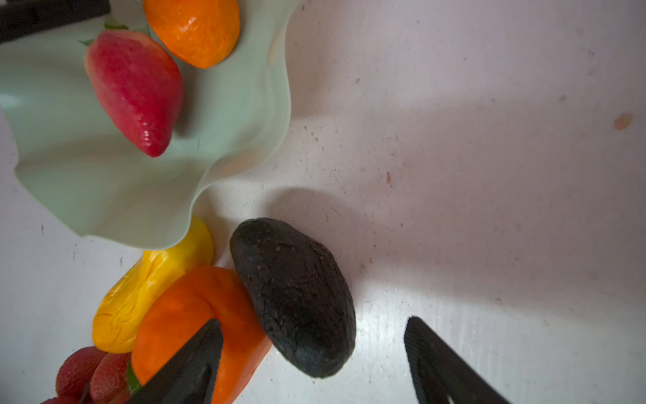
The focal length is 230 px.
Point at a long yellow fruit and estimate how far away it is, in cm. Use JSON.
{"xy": [124, 306], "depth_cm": 15.4}
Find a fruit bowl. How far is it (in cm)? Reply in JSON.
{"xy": [119, 195], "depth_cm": 15.9}
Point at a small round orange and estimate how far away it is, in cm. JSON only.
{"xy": [196, 27], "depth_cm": 14.3}
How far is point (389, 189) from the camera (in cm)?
14.3
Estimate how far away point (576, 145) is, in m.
0.116
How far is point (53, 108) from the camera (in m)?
0.168
